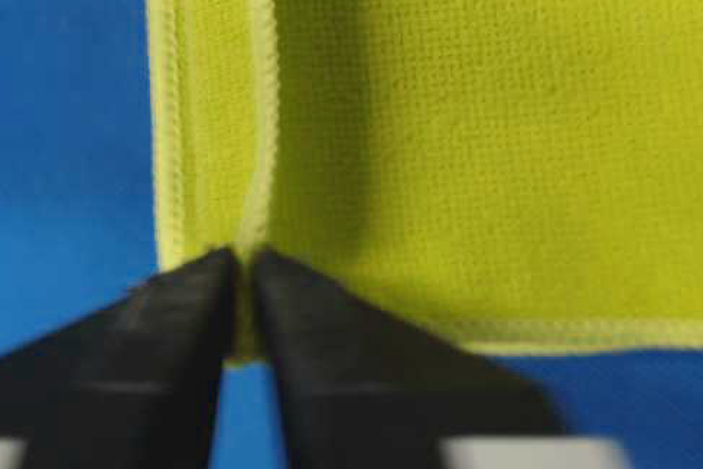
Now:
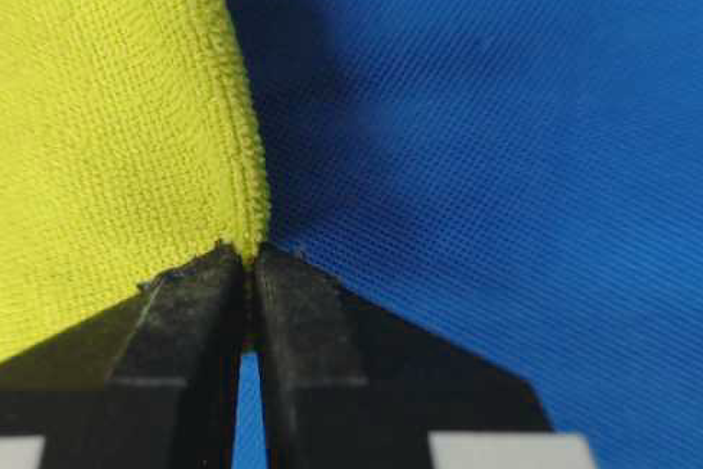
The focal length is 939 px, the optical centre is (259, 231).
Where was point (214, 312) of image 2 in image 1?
on the gripper
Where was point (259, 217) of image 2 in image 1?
moved
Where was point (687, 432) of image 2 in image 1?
out of view
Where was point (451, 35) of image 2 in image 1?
out of view
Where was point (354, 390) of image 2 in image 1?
on the gripper
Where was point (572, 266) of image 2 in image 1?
out of view
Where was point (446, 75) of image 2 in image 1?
out of view
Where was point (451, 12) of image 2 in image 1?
out of view
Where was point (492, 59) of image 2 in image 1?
out of view
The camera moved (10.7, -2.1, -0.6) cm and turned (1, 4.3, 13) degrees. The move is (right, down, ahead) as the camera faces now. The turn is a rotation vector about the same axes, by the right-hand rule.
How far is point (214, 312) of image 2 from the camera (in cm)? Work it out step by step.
In image 1: it moves with the camera, so can't triangulate
Estimated depth ≈ 11.3 cm
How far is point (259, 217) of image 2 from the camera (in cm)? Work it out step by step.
In image 1: it moved, so can't triangulate
Estimated depth ≈ 15.2 cm
